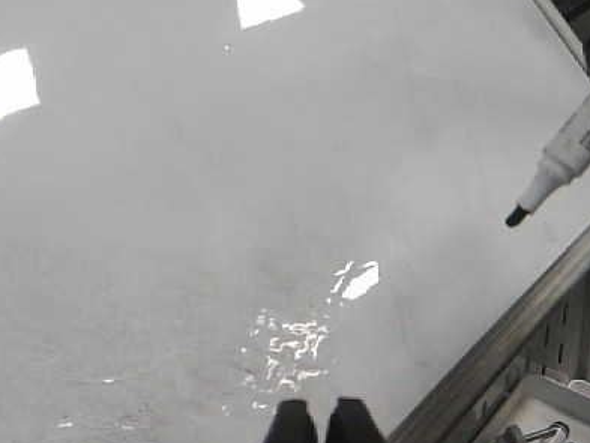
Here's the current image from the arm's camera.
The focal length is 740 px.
In this image, the depth of the spot at (397, 9) is roughly 49 cm.
Relative to the camera, the spot at (209, 383) sits at a depth of 30 cm.
The distance separating the spot at (355, 313) and the spot at (105, 295) is roughly 13 cm.
The camera sees the spot at (105, 295) at a depth of 30 cm.
Of the spot at (63, 413) and the spot at (355, 313), the camera is farther from the spot at (355, 313).
From the look of it, the spot at (500, 271) is 44 cm from the camera.
